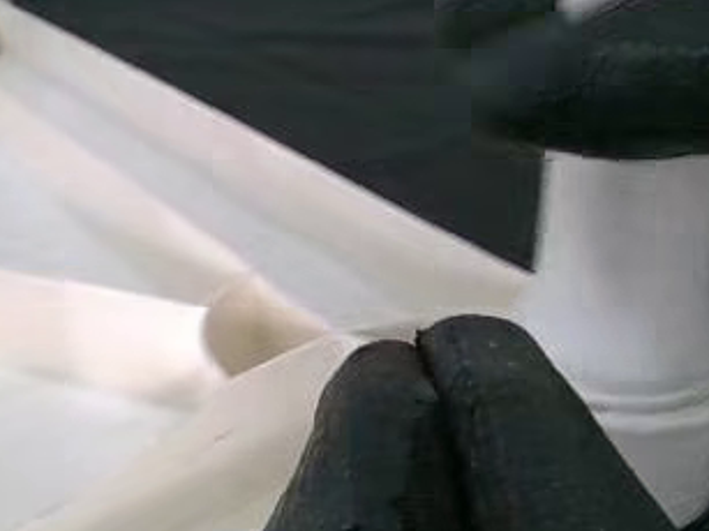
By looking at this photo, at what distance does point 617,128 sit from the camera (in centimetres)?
14.6

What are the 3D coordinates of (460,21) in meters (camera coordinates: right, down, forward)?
(0.025, -0.057, 0.220)

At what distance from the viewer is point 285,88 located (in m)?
0.504

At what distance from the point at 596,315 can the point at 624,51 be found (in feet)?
0.257

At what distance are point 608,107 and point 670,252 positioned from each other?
64mm

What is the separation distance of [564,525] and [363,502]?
14 millimetres

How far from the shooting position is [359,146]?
0.427 metres

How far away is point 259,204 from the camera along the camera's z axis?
349mm

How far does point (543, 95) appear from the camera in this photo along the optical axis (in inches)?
5.75

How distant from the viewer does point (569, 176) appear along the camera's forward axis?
200 millimetres

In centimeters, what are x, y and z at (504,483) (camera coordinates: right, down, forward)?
(1.1, 1.6, 6.7)

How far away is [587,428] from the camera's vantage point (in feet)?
0.244

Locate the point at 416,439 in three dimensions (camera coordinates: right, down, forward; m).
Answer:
(0.005, 0.014, 0.074)

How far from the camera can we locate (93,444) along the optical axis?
0.810 ft

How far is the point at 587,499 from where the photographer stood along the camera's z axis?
0.065 meters
